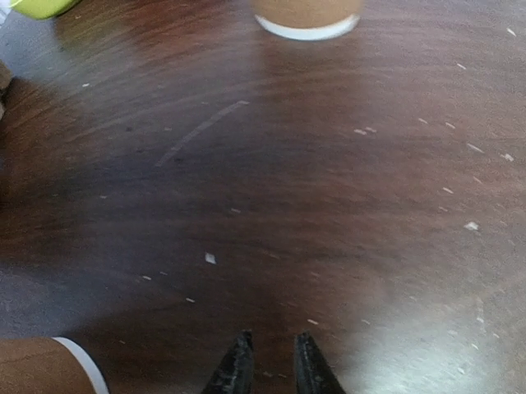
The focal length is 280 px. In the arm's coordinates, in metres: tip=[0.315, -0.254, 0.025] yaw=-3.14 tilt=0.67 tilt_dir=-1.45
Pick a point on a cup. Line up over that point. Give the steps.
Cup: at (297, 20)
Spot straight below the gripper: (277, 336)
Gap right in the picture ≈ 0.013 m
Gap up in the picture ≈ 0.147 m
Picture right, in the arm's axes = (cos(yaw), sin(yaw)) = (cos(-3.14), sin(-3.14)) = (-1.000, -0.002)
Picture up, in the arm's axes = (-sin(yaw), cos(yaw)) = (0.002, -1.000)
Move = gap right · picture right + gap up · picture up = 0.013 · (-1.000, -0.002) + 0.147 · (0.002, -1.000) = (-0.013, -0.147) m
Goal = tip + move = (0.315, -0.254) + (-0.013, -0.147) = (0.302, -0.401) m
Length of the move = √((-0.013)² + (-0.147)²) = 0.148 m
Lined up before the move (within 0.02 m)? 0.148 ≥ 0.02, so no
